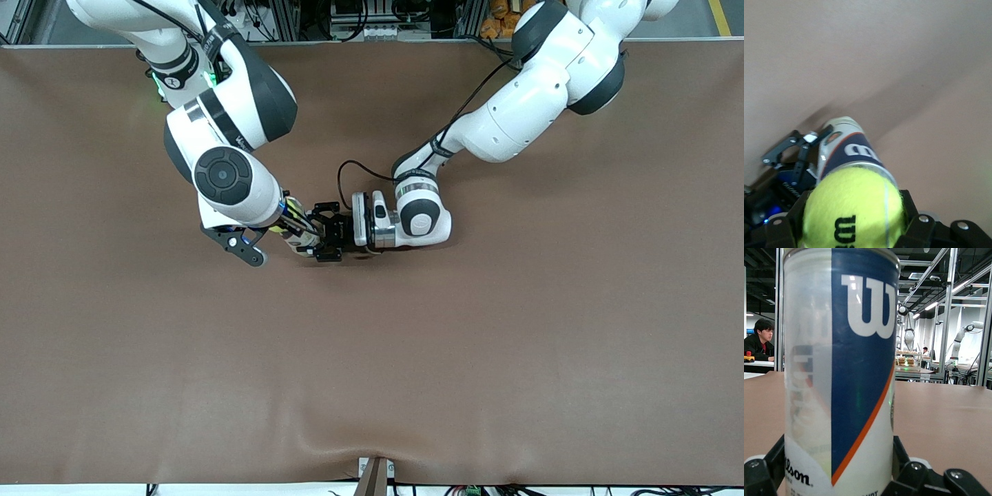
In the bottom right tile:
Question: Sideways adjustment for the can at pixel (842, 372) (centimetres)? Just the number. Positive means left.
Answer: -0.5

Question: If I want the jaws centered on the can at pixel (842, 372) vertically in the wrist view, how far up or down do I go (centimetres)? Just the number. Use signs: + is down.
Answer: -6.9

